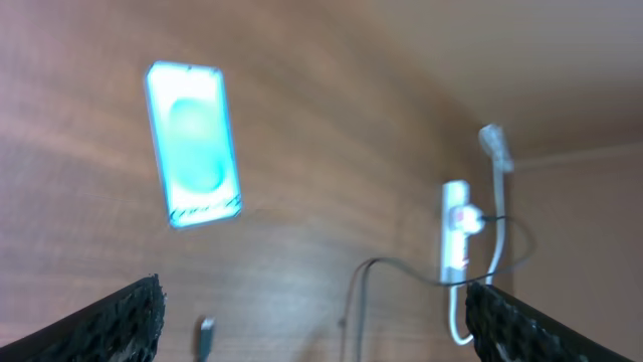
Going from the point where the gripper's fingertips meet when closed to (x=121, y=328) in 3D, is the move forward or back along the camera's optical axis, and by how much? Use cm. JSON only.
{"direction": "back", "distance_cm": 1.9}

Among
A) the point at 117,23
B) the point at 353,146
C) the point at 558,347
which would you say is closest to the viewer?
the point at 558,347

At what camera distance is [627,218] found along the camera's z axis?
737 mm

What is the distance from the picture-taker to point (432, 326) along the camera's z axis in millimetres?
568

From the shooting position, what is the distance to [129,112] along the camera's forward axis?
0.272 m

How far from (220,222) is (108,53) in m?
0.173

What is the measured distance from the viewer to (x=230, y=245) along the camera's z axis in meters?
0.322

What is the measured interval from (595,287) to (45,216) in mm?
980

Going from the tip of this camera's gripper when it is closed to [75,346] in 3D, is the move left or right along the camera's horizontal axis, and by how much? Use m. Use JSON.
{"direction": "left", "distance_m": 0.047}

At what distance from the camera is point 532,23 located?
1.725 ft

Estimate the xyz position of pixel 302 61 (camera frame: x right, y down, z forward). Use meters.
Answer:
(-0.025, -0.156, 0.421)

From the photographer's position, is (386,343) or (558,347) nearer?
(558,347)

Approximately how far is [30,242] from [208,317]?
0.148 m

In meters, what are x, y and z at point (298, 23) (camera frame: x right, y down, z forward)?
(-0.031, -0.207, 0.424)

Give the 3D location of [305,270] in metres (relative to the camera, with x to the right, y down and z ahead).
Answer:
(-0.019, 0.104, 0.384)

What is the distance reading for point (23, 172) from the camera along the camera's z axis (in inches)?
8.73

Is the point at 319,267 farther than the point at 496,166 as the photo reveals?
No

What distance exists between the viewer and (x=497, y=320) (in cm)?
8.4

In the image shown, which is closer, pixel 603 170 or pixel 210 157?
pixel 210 157

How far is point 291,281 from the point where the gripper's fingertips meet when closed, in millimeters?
286

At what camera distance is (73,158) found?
24.2 centimetres

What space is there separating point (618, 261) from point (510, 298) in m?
0.895

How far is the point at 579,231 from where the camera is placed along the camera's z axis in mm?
789

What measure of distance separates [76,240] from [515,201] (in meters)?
1.004

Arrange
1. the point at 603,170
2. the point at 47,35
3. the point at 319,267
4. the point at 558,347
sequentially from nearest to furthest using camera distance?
the point at 558,347 → the point at 47,35 → the point at 319,267 → the point at 603,170

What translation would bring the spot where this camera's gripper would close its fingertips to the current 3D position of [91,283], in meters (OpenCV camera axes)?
(-0.171, 0.041, 0.145)

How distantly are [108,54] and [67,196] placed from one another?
0.120m
